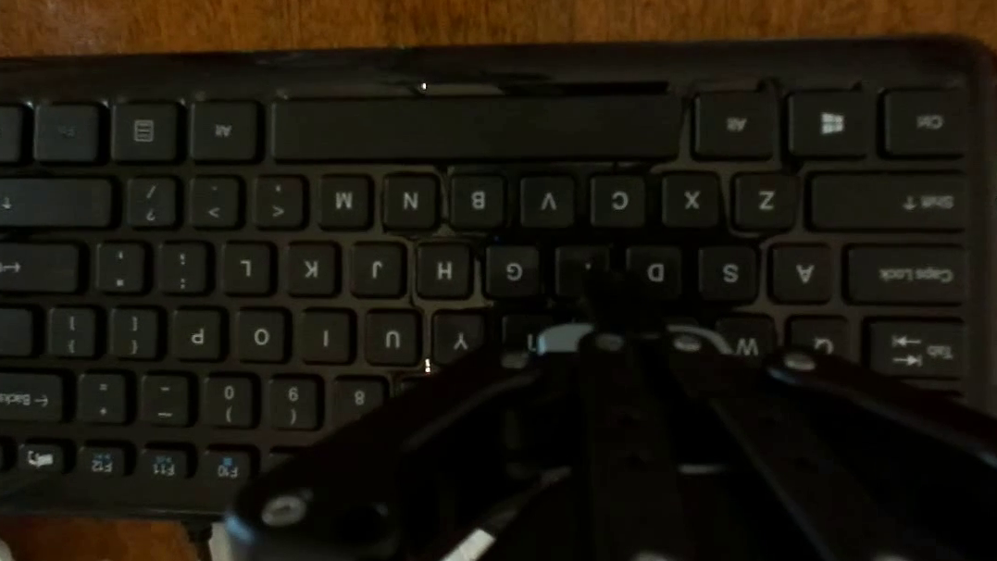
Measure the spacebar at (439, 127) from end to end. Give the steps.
Physical size ≈ 11.2 cm
Edge pixels: (270, 129), (680, 126)
Apparent size = √((680 - 270)² + (129 - 126)²) = 410 px
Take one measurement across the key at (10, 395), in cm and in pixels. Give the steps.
Physical size ≈ 1.4 cm
Edge pixels: (9, 420), (11, 373)
Apparent size = √((11 - 9)² + (420 - 373)²) = 47 px
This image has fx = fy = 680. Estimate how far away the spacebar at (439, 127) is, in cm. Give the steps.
Distance from the camera = focal length × physical size / apparent size = 680 × 11.2 / 410 = 18.6 cm
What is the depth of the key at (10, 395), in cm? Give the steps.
Distance from the camera = focal length × physical size / apparent size = 680 × 1.4 / 47 = 20.3 cm
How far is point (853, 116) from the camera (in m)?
0.175
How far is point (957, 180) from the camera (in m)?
0.172
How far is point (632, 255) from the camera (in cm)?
18.0
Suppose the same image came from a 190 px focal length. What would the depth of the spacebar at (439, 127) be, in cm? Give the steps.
Distance from the camera = focal length × physical size / apparent size = 190 × 11.2 / 410 = 5.2 cm
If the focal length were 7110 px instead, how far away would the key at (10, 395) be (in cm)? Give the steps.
Distance from the camera = focal length × physical size / apparent size = 7110 × 1.4 / 47 = 211.8 cm
